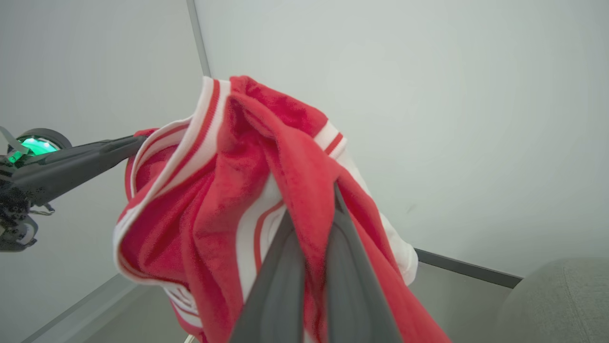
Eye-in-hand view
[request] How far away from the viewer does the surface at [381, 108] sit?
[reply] 0.636 meters
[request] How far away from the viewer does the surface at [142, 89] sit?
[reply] 0.746 meters
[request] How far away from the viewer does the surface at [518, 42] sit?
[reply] 0.440 meters
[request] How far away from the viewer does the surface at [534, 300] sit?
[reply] 0.347 meters
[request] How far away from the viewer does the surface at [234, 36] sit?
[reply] 0.782 meters
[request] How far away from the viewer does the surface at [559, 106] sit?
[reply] 0.450 meters
